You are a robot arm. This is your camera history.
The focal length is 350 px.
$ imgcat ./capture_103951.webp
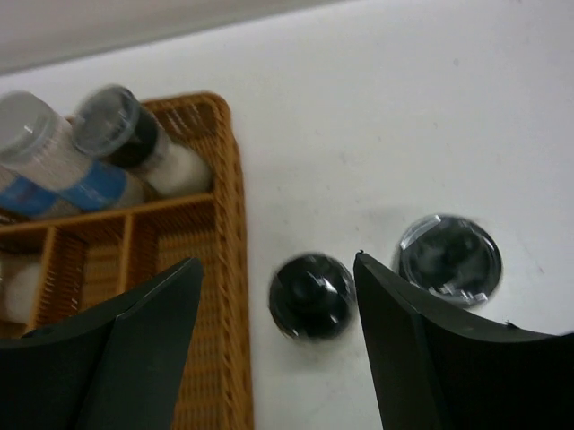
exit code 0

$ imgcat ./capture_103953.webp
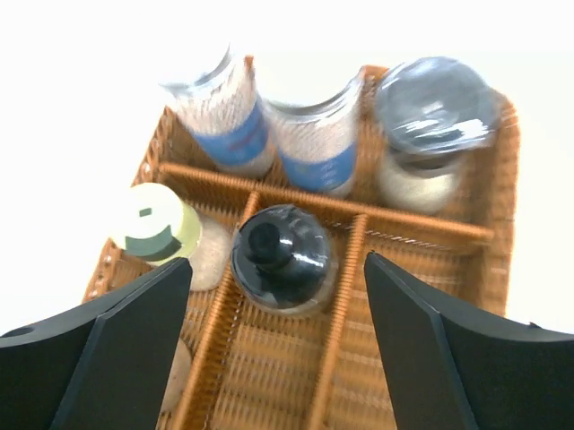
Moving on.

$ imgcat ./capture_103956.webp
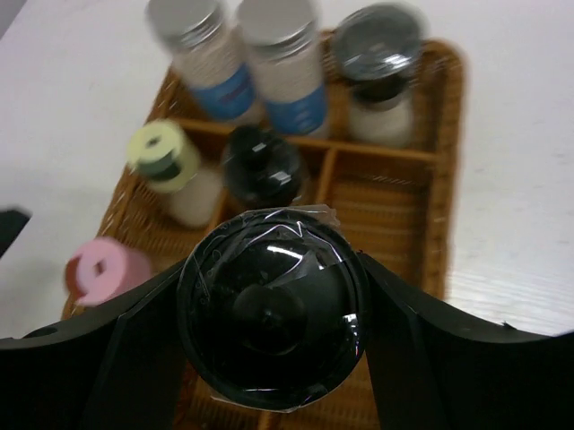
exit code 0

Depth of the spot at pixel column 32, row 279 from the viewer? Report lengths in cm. 38.1
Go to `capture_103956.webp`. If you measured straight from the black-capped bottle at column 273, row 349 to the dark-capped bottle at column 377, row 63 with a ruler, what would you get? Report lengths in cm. 21.0
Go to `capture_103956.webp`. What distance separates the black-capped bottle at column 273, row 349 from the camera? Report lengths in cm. 9.6
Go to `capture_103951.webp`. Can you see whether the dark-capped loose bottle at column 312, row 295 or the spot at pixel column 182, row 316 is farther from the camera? dark-capped loose bottle at column 312, row 295
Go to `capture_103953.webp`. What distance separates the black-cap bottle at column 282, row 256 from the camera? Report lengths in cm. 16.9
